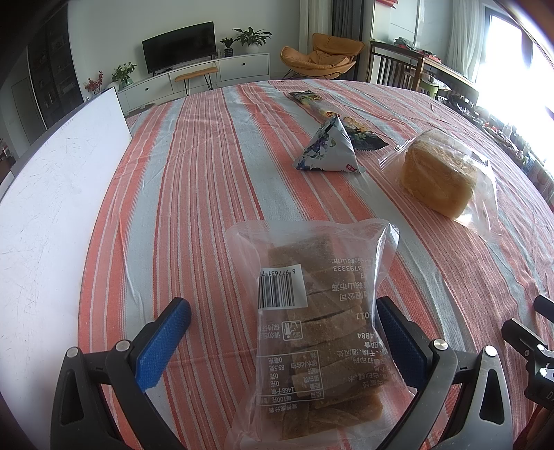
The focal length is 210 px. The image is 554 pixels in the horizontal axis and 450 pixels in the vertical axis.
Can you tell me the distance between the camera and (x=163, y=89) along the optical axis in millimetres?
1696

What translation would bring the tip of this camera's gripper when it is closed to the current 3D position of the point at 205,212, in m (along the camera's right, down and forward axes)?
(-0.054, -0.055, 0.021)

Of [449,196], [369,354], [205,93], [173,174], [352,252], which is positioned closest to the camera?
[369,354]

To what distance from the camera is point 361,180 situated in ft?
0.567

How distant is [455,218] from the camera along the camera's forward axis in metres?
0.148

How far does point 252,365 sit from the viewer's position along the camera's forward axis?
0.092 meters

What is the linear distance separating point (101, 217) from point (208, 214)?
0.119 metres

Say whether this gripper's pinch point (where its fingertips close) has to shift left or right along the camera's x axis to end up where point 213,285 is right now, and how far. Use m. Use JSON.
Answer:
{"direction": "left", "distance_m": 0.038}

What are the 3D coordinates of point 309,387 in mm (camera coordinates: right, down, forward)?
(11, 56, 66)

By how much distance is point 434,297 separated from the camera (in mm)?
109

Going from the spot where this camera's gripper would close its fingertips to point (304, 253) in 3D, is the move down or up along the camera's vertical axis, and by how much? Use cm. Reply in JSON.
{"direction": "up", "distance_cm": 2.8}

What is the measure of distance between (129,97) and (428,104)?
2.739 metres

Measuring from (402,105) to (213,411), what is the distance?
545 millimetres

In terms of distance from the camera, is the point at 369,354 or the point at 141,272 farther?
the point at 141,272

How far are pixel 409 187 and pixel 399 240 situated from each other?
0.064 meters

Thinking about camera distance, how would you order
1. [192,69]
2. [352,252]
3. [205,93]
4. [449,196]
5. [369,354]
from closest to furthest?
[369,354] < [352,252] < [449,196] < [205,93] < [192,69]

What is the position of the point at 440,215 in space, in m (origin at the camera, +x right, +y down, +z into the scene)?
(0.144, -0.021, 0.151)

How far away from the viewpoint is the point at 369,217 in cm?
14.7

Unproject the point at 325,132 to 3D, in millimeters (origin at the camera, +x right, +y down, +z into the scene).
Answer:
(37, -86, 155)

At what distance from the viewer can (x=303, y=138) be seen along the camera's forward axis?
0.215 meters

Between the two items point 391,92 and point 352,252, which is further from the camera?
point 391,92

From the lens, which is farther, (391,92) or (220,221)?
(391,92)

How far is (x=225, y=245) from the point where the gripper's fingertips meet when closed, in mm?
46

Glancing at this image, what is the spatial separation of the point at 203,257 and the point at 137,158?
19.1cm

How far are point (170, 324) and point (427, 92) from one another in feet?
7.168

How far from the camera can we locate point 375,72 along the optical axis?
1.551m

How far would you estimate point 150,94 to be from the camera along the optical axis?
167.7 cm
